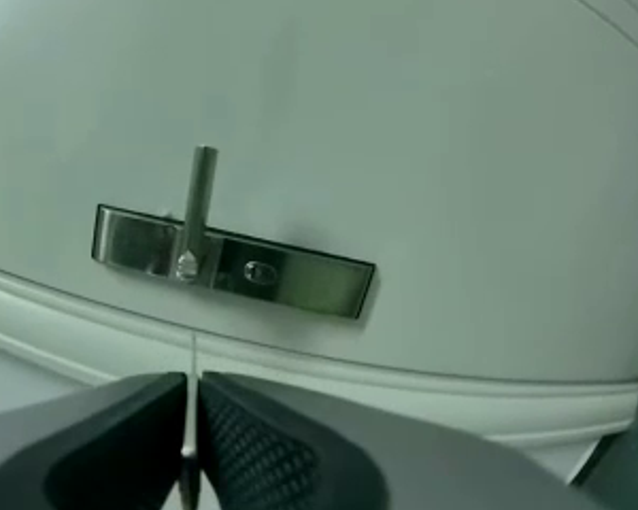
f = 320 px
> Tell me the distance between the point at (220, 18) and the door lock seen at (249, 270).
28.3 cm
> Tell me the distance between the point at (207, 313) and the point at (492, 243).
36.0 cm
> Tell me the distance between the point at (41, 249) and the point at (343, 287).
37.5 cm
